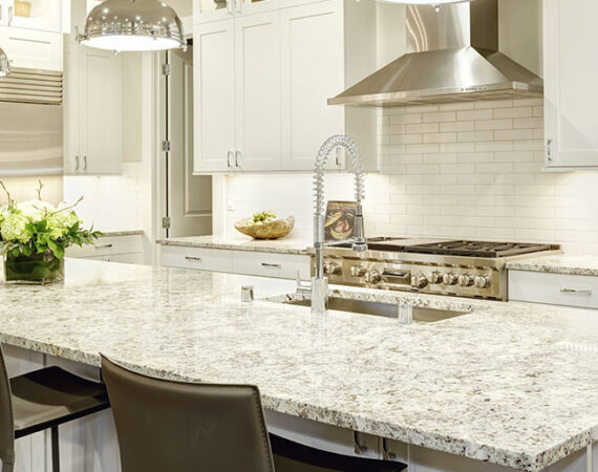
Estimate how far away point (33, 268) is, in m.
3.348
